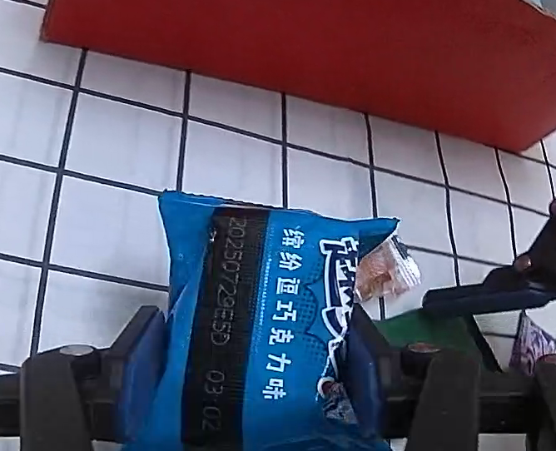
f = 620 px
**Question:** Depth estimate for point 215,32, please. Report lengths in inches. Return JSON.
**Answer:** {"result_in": 9.5}

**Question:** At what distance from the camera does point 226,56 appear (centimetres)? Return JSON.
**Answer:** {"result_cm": 25.8}

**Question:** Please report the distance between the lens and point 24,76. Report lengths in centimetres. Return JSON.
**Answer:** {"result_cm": 22.7}

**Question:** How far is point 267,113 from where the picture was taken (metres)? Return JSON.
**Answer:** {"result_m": 0.279}

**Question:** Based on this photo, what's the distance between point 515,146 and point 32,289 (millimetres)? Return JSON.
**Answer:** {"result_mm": 279}

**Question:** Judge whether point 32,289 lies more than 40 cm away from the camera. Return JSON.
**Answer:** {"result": false}

